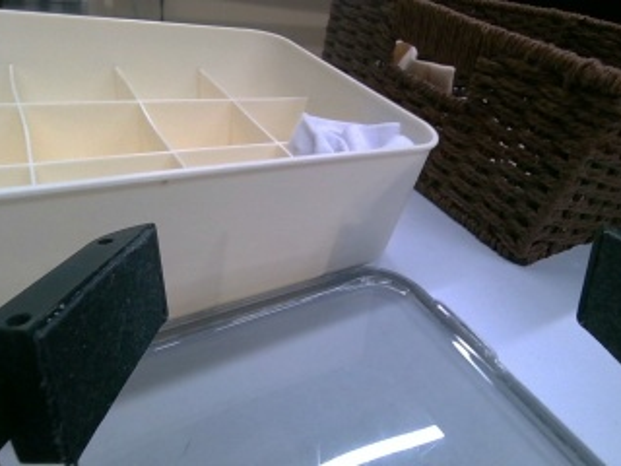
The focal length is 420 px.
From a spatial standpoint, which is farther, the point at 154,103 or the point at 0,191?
the point at 154,103

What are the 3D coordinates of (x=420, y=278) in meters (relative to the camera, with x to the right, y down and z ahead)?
(0.063, 0.026, 0.237)

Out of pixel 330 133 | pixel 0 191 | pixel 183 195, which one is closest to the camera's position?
pixel 0 191

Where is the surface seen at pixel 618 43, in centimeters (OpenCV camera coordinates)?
(37.3, -22.9, 49.1)

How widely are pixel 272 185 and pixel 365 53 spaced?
0.766 feet

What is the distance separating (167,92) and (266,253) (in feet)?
0.617

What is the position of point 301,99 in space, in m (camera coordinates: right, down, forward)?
(-0.006, -0.094, 0.296)

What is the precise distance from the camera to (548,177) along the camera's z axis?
0.765 ft

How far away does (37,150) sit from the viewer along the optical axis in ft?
0.754

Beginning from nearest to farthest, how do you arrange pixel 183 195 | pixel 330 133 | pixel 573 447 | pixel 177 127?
pixel 183 195
pixel 573 447
pixel 330 133
pixel 177 127

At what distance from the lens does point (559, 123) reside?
22.3 centimetres

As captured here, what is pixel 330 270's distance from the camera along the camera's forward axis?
219 millimetres

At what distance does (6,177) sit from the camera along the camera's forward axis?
171mm

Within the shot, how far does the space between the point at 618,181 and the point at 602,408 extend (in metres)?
0.158

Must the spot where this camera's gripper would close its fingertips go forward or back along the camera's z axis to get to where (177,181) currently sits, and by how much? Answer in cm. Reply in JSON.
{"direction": "forward", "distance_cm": 2.5}

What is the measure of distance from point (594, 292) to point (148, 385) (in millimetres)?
146

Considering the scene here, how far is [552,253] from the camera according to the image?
0.911 feet

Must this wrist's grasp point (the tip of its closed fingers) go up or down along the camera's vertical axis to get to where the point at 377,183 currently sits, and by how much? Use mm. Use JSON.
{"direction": "up", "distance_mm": 29}

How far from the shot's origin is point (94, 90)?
0.283 metres

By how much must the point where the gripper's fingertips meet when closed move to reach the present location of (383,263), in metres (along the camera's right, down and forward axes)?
(0.028, 0.011, 0.132)

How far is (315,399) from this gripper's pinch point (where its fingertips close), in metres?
0.080

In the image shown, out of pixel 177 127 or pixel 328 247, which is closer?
pixel 328 247

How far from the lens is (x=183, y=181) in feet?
0.454

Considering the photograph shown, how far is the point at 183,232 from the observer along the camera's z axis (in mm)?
152

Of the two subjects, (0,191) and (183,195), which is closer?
(0,191)

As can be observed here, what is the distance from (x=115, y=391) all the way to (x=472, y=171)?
256mm

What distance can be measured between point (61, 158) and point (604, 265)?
0.841 ft
